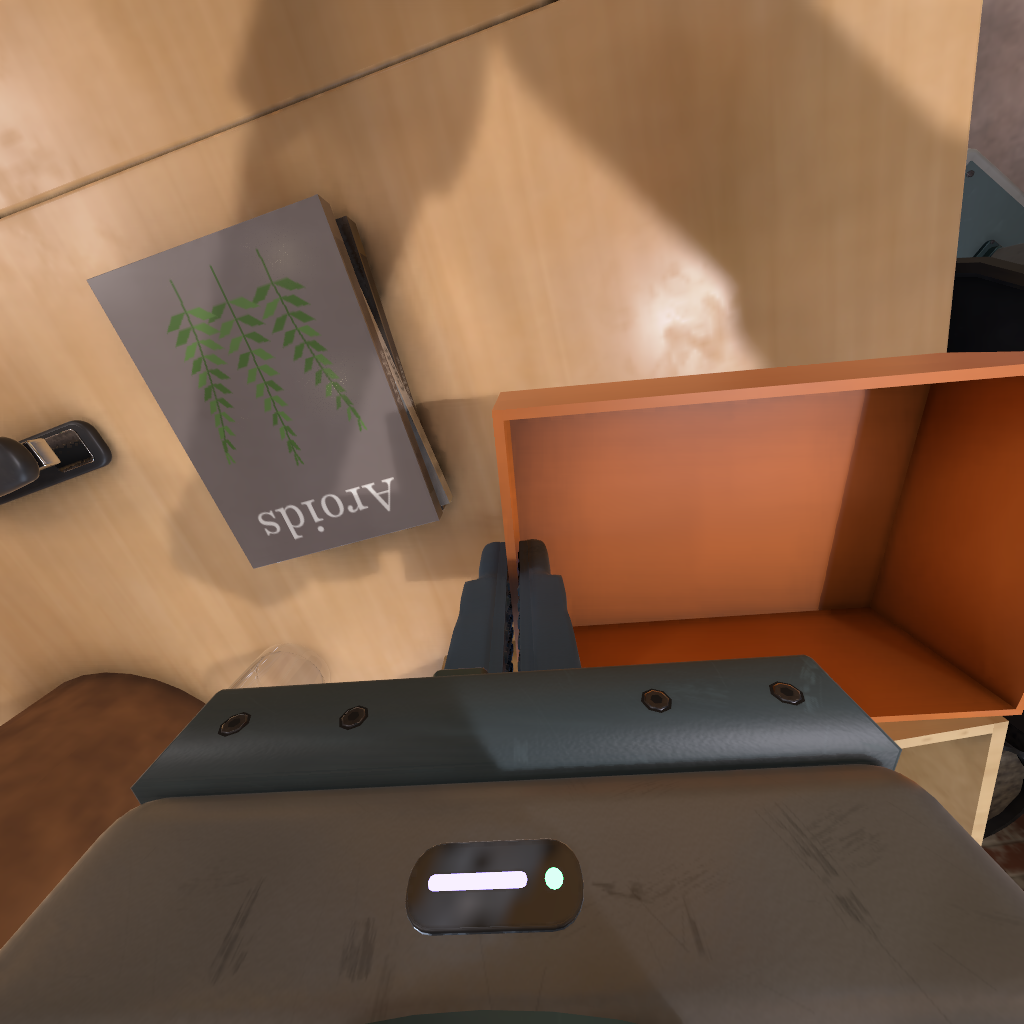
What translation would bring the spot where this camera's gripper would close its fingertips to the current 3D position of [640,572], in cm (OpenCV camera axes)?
(6.5, 1.1, 4.5)

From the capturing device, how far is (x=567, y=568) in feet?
0.680

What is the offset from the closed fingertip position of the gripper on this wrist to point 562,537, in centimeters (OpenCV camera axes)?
(2.4, -0.8, 3.8)

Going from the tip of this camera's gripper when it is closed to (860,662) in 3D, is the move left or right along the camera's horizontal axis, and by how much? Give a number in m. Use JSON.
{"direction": "right", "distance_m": 0.155}

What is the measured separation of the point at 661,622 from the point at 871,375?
145 millimetres

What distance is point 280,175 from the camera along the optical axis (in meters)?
0.252

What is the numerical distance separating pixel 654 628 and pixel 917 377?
0.484 ft

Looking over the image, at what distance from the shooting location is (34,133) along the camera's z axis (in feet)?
0.807

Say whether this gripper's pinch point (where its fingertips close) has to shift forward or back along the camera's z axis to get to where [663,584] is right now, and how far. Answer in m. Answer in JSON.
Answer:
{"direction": "forward", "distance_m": 0.048}

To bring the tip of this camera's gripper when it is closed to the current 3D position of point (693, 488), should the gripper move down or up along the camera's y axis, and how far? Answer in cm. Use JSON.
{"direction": "up", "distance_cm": 3.2}

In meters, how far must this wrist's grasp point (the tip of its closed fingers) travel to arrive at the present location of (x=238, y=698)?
0.104

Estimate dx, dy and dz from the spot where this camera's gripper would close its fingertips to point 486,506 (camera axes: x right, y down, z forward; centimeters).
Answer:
(-2.3, -2.5, 16.7)

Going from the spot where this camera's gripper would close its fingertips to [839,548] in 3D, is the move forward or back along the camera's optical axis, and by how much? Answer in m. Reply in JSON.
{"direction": "forward", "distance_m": 0.039}

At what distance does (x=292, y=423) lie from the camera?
263mm

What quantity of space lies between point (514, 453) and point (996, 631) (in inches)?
8.05

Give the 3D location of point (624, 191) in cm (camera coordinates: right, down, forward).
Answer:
(7.1, -20.3, 25.2)

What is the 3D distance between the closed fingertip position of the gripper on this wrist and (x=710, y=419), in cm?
10.9

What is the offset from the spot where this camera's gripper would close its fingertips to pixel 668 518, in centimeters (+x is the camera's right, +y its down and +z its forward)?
(7.6, -1.7, 3.4)

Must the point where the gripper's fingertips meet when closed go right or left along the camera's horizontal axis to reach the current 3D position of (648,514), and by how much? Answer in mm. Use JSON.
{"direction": "right", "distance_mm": 66}

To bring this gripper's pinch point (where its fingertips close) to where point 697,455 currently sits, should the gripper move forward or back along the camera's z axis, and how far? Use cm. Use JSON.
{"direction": "forward", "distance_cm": 2.3}
